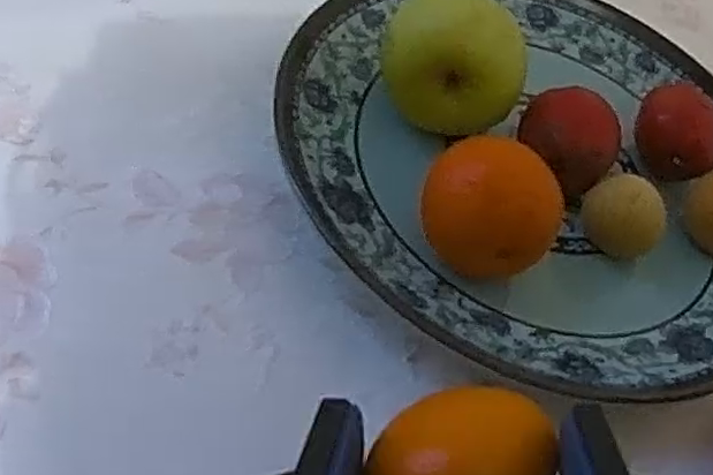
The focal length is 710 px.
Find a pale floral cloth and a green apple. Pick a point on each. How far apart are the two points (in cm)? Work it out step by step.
Pale floral cloth: pixel (0, 298), depth ≈ 14.5 cm
Green apple: pixel (455, 53), depth ≈ 18.8 cm
Gap in the image plane ≈ 12.7 cm
Depth gap = 18.8 − 14.5 = 4.3 cm
Total distance = √(gap in the image plane² + depth gap²) = √(12.7² + 4.3²) = 13.4 cm
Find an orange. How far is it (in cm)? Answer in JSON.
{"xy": [461, 469], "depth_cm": 11.0}
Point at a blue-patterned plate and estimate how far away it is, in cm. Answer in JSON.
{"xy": [679, 324], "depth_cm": 19.4}
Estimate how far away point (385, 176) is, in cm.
19.8
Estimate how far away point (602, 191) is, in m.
0.195
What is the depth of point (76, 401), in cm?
13.9
